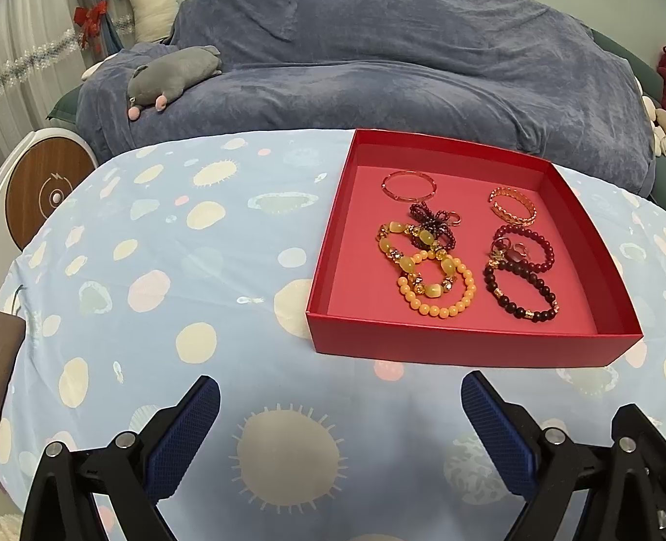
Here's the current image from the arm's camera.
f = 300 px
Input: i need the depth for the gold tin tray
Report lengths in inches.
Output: Not in the image.
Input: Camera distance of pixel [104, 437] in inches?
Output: 5.8
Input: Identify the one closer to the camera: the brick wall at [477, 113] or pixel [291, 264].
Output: Not found.
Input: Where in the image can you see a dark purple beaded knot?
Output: [430, 218]
